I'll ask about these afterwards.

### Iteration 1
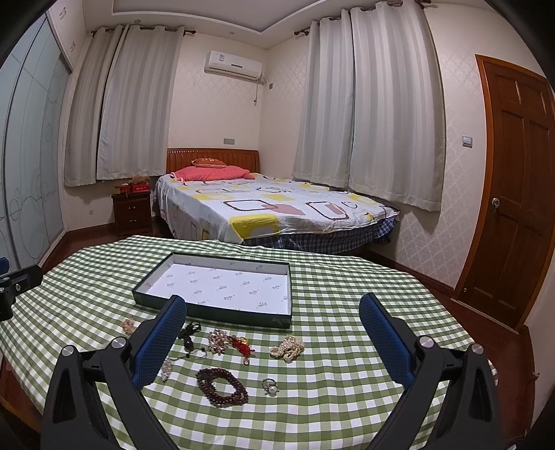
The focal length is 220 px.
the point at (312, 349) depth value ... 31.4 cm

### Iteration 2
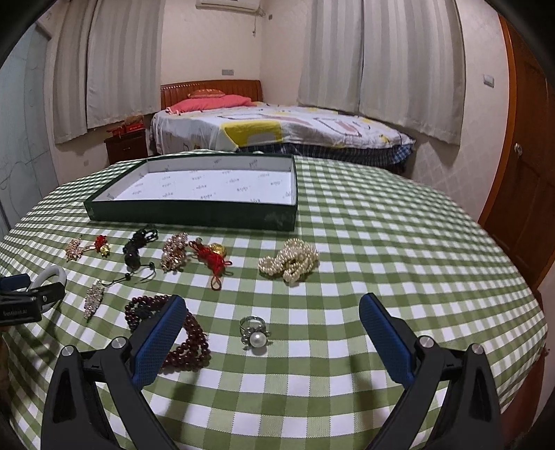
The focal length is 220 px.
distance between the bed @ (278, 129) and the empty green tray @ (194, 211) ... 56.7 cm
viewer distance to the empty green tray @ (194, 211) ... 23.7 cm

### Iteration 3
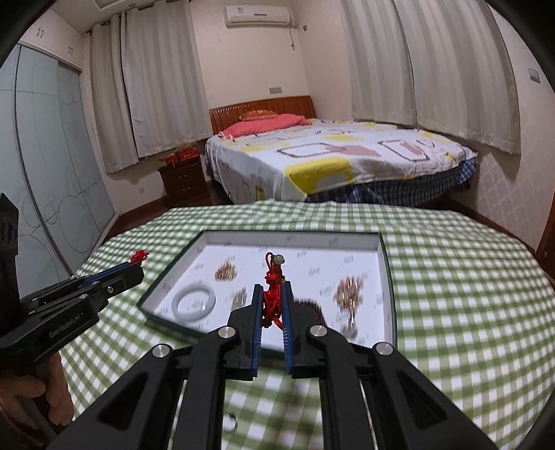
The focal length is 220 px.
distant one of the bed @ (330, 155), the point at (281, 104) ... the point at (281, 104)
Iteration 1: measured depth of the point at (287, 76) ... 247.5 cm
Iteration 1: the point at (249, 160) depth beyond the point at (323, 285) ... 255.9 cm
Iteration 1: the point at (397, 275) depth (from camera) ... 58.9 cm
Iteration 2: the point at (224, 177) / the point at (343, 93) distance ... 175.6 cm
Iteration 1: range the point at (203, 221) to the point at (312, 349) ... 80.9 cm
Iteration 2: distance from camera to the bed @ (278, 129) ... 69.6 cm
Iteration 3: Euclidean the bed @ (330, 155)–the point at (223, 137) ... 169.9 cm
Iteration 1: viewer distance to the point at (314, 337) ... 34.1 cm
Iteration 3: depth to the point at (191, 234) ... 47.7 cm
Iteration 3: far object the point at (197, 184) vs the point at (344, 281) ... the point at (197, 184)
